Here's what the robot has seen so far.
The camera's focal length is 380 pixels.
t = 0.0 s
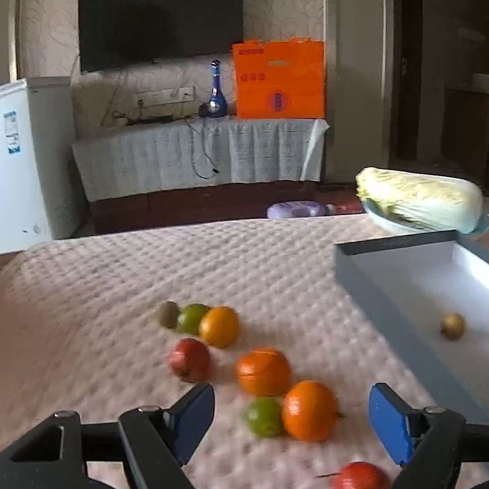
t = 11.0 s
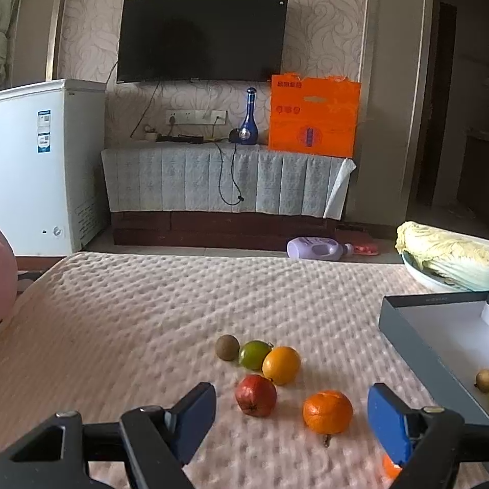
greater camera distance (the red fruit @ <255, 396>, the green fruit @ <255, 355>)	The green fruit.
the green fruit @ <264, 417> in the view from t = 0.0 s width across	24 millimeters.
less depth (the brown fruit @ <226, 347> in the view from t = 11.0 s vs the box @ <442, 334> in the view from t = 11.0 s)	The brown fruit.
